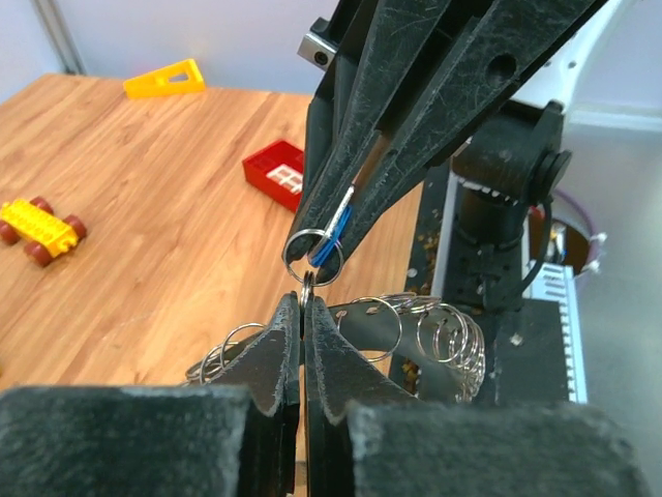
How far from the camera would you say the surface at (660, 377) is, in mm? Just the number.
366
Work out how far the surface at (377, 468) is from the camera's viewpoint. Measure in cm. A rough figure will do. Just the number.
3
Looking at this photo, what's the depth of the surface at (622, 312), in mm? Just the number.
410
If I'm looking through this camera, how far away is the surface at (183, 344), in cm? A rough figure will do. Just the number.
39
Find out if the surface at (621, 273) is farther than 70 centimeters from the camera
no
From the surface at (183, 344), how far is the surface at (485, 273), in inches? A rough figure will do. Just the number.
11
